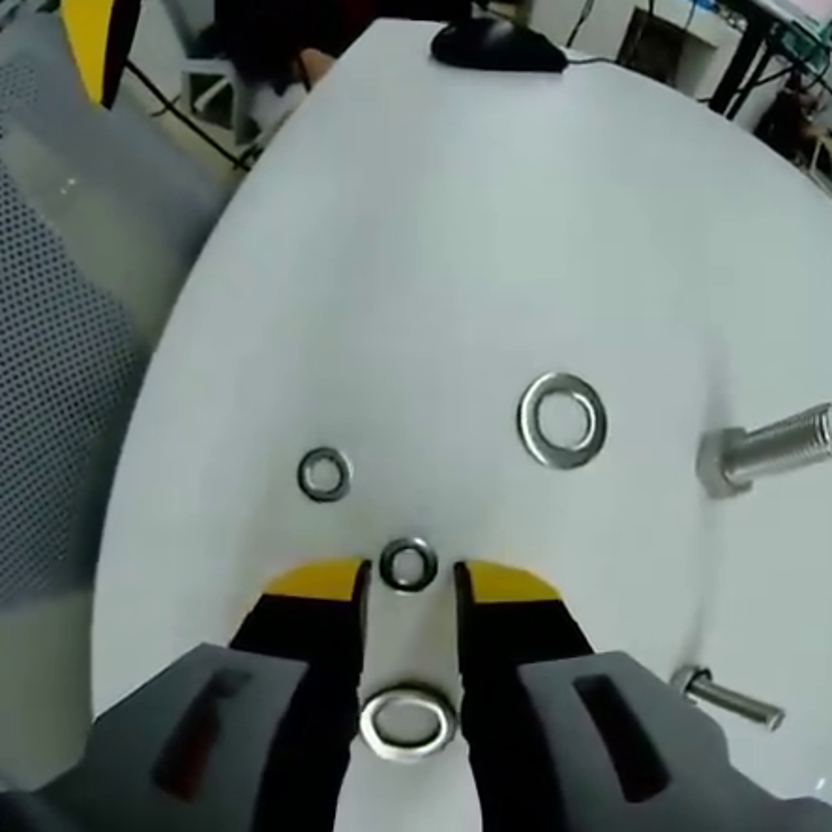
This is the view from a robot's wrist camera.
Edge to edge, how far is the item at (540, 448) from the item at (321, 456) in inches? 2.3 inches
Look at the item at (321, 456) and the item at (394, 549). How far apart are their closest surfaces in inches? 0.9 inches
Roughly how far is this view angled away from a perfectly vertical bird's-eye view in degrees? 15°
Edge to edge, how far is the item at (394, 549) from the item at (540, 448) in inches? 1.8 inches
